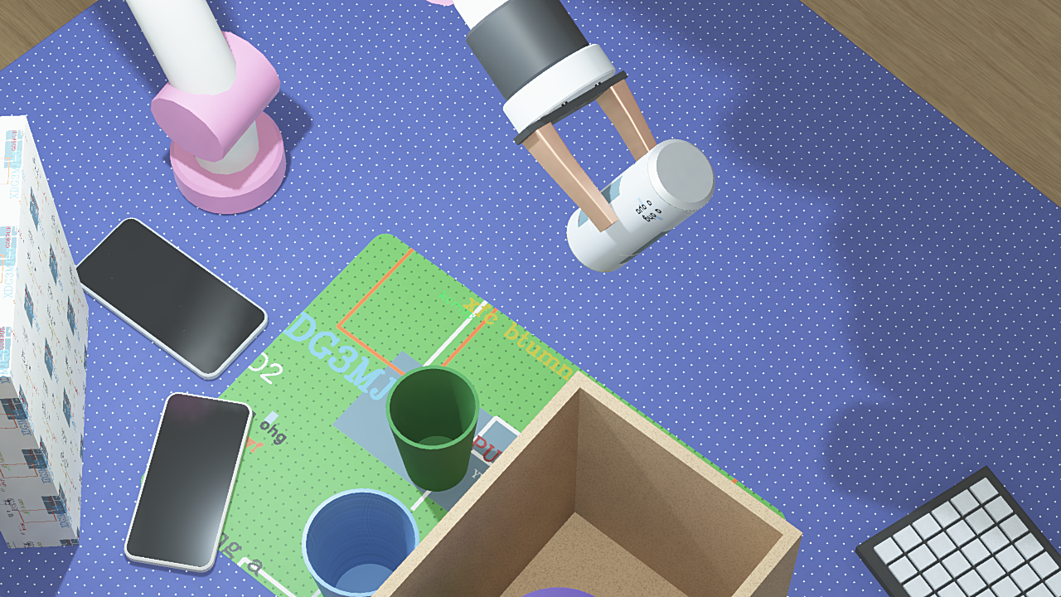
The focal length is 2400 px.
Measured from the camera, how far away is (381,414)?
6.401ft

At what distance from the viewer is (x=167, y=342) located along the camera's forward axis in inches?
77.73

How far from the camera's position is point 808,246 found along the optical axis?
2.030m

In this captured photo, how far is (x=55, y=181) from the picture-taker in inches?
81.13

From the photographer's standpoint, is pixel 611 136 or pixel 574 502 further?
pixel 611 136

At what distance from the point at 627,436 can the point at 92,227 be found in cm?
56.6

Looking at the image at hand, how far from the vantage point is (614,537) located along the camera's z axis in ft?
6.190

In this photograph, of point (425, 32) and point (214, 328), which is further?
point (425, 32)

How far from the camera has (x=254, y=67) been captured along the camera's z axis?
195.0cm

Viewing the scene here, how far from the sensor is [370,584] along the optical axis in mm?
1874

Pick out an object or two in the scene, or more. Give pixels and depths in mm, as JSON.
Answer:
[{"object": "box", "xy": [38, 355], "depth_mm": 1754}, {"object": "cup", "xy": [357, 541], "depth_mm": 1853}]

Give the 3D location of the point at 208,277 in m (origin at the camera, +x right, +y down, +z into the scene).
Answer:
(-0.270, -0.018, 2.005)

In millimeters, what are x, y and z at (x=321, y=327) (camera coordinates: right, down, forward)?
(-174, 24, 1990)

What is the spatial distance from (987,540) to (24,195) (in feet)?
2.575

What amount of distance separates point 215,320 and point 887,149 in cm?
59.6

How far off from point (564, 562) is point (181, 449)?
12.67 inches

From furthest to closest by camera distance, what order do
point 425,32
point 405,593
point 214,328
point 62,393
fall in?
1. point 425,32
2. point 214,328
3. point 62,393
4. point 405,593

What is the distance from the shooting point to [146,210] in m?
2.047
